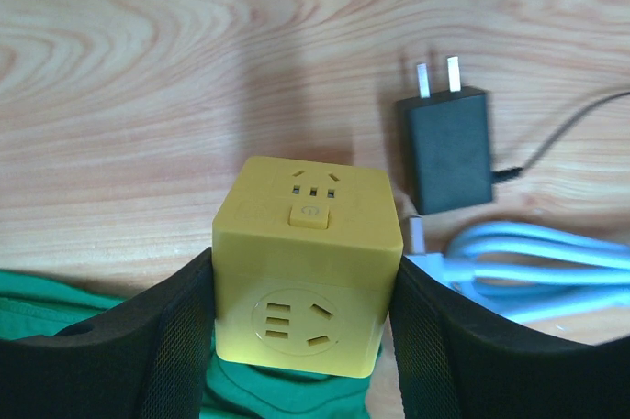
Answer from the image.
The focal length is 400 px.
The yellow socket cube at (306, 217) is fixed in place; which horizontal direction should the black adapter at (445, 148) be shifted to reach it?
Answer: Left
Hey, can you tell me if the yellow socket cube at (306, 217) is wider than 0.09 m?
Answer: No
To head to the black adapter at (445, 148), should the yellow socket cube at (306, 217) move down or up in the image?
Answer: Up
